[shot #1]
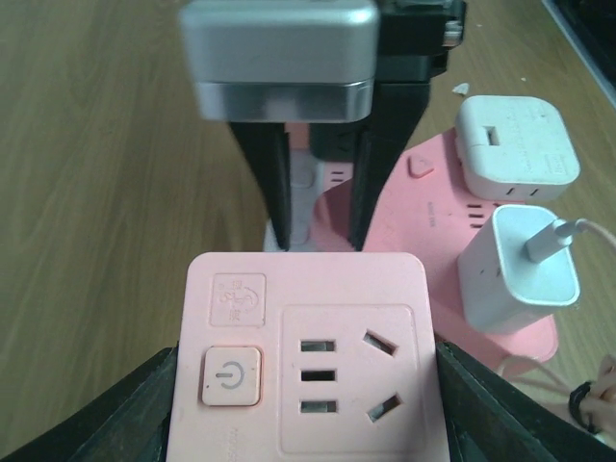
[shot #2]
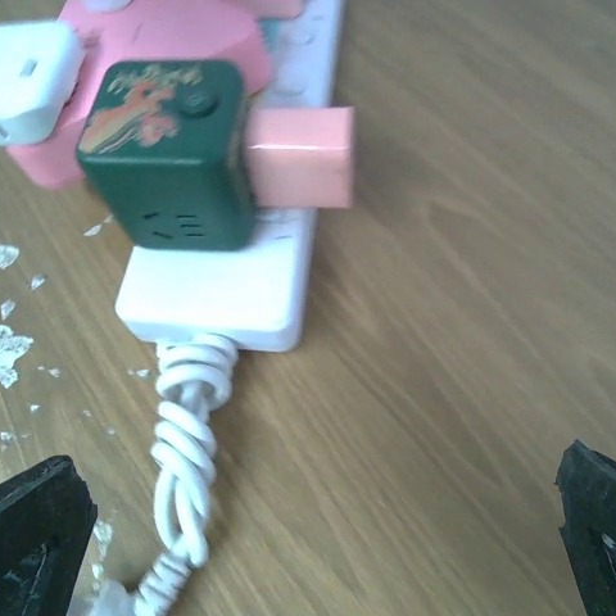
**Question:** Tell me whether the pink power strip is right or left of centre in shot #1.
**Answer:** Right

